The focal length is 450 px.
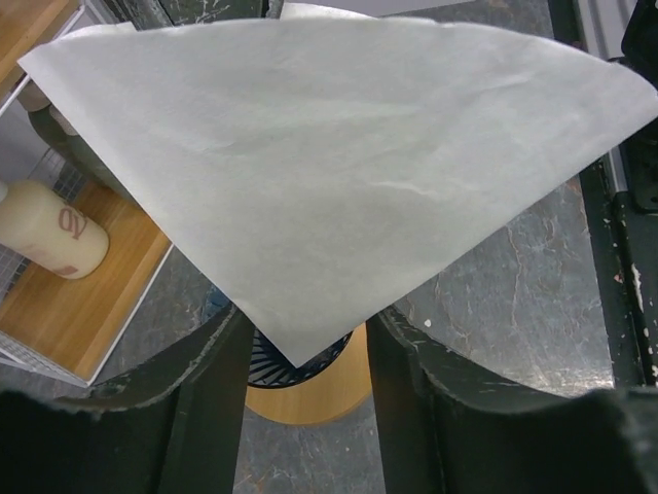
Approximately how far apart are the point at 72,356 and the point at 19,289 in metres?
0.149

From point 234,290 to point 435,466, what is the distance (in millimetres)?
68

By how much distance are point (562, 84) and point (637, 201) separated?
413 millimetres

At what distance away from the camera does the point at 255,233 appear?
107 millimetres

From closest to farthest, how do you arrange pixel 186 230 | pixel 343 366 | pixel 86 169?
pixel 186 230, pixel 343 366, pixel 86 169

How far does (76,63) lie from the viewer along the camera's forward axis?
8.0cm

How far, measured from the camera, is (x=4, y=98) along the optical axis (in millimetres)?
344

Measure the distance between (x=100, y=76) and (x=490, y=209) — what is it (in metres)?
0.087

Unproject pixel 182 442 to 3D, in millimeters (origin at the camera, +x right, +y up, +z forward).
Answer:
(-22, -29, 64)

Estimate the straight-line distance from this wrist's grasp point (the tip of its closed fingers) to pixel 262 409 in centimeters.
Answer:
16.0

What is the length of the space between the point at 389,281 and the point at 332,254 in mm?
17

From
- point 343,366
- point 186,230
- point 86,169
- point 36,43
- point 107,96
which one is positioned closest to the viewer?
point 107,96

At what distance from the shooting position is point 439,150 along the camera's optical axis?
9.9 centimetres

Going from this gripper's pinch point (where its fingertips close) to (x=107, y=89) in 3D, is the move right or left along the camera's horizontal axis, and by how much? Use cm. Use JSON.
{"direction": "left", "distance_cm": 3.6}

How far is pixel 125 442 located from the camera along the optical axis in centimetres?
4.6

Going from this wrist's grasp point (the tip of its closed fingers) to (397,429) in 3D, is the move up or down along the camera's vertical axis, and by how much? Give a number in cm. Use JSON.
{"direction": "down", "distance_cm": 1.9}

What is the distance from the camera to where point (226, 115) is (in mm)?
90

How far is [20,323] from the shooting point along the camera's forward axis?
21.04 inches

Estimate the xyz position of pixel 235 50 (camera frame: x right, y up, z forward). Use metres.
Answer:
(-0.018, 0.037, 0.084)

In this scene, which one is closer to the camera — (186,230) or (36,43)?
(186,230)

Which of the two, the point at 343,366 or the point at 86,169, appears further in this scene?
the point at 86,169

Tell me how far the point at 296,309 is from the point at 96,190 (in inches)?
23.26

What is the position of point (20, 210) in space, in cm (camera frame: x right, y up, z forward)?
(-32.1, 3.8, 44.7)

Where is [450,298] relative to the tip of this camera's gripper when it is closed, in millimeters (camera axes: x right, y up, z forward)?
(124, -31, 284)

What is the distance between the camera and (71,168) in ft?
2.165

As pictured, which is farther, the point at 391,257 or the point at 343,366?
the point at 343,366

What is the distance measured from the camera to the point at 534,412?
4.1cm
